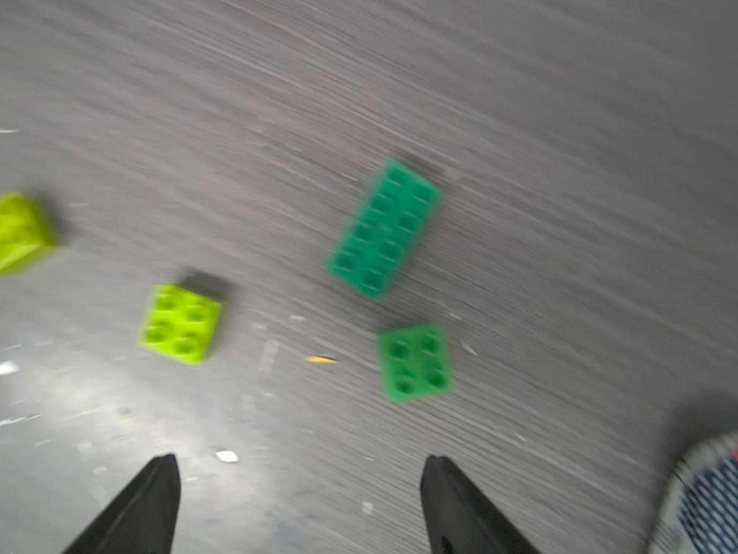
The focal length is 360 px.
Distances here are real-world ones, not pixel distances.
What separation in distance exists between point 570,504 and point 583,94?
0.212m

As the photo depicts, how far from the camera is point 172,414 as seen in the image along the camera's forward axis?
190 mm

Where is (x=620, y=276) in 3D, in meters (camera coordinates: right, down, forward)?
(0.135, -0.001, 0.226)

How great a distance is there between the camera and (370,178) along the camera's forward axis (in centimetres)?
21.1

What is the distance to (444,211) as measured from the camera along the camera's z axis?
21.5cm

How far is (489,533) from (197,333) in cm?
15.5

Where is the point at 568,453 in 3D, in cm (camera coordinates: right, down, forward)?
(10.4, 8.8, 21.7)

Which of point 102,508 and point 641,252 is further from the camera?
point 641,252

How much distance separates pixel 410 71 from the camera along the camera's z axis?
8.54 inches

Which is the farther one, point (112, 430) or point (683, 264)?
point (683, 264)

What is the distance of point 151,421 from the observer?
18.9 cm

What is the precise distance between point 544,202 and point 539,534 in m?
0.167

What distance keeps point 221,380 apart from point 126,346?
0.191ft

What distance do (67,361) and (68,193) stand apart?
0.093 m

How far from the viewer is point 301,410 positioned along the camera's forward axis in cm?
20.0

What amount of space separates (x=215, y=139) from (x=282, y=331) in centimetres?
11.3

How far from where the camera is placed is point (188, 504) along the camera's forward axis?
190 millimetres

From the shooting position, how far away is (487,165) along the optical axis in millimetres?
220

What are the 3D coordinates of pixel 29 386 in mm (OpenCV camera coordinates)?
(-197, 60, 180)

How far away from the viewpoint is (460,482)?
0.085 meters
